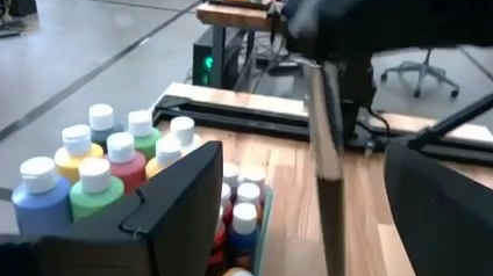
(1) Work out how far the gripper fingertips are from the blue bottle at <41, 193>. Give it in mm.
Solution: 331 millimeters
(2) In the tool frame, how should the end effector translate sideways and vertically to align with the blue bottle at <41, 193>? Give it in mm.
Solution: 224 millimeters to the left and 142 millimeters down
